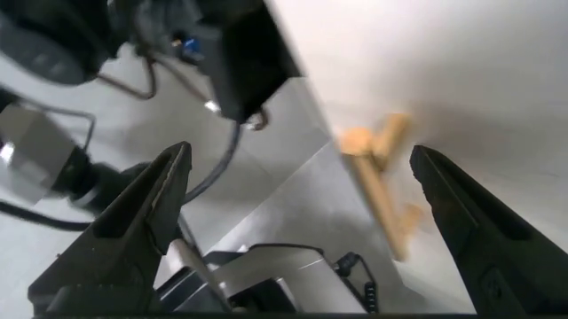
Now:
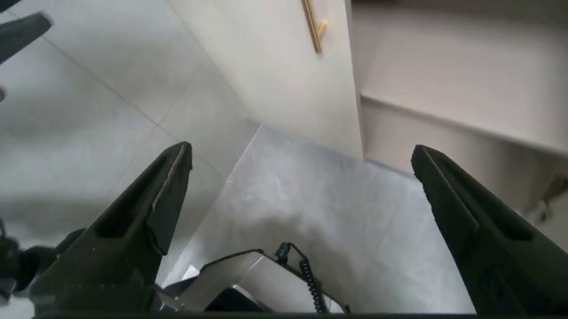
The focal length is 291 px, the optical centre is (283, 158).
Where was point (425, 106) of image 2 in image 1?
out of view
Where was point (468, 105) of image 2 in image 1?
out of view
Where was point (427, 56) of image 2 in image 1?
out of view
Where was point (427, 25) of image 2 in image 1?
out of view
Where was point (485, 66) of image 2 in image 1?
out of view
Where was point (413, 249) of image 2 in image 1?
out of view
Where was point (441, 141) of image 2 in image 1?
out of view
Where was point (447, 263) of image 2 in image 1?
out of view
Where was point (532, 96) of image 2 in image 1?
out of view
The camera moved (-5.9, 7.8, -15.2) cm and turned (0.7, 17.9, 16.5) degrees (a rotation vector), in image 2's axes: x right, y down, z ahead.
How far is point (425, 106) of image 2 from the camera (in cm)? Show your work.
Same point in image 1: out of view, so can't triangulate
Estimated depth ≈ 54.5 cm
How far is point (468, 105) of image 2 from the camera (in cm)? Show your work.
Same point in image 1: out of view, so can't triangulate
Estimated depth ≈ 51.9 cm
